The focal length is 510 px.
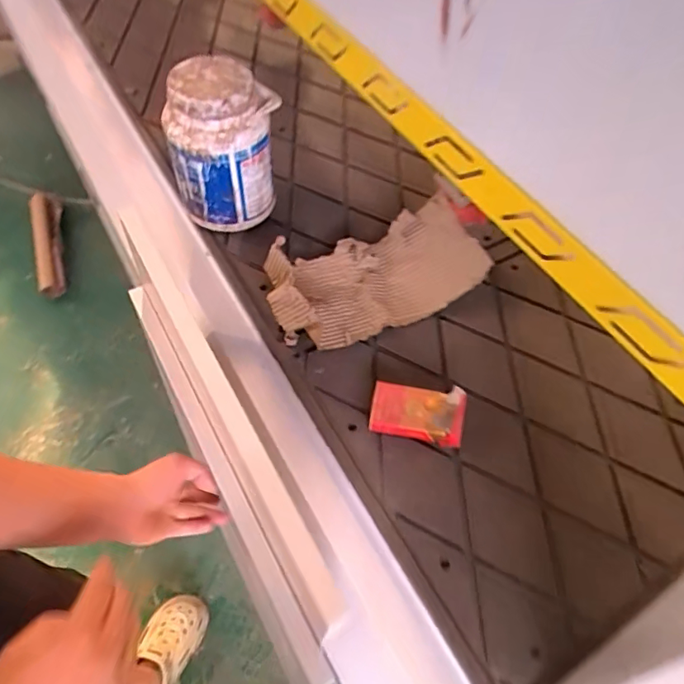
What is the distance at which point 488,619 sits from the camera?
1.666 ft

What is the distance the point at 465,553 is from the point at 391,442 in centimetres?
14.1

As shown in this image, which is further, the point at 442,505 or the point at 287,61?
the point at 287,61

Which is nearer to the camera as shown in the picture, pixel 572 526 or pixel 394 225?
pixel 572 526

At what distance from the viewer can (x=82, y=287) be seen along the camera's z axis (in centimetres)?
169.7

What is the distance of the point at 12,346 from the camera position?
1.598 meters

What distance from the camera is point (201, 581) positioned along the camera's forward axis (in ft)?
4.107

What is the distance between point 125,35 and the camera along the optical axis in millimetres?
1034

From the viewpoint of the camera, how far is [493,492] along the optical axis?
1.860 ft

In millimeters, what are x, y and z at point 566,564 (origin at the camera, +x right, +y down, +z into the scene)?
(229, 228, 525)

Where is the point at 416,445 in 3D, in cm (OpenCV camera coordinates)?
(8.7, 12.0, 59.6)

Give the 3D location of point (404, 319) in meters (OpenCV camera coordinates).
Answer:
(0.084, -0.031, 0.692)

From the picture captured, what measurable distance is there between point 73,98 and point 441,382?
943mm

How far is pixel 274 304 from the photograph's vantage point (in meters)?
0.667

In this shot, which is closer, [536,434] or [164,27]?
[536,434]

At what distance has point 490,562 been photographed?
1.743ft

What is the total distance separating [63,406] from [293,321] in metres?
1.153

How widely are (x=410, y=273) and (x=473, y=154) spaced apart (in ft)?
0.809

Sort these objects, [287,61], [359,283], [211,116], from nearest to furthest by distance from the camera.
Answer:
[211,116]
[359,283]
[287,61]

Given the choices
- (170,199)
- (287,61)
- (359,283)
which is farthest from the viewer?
(287,61)

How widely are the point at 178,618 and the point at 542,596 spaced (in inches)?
36.96

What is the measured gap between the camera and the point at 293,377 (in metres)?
0.640

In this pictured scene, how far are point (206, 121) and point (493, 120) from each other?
347 mm
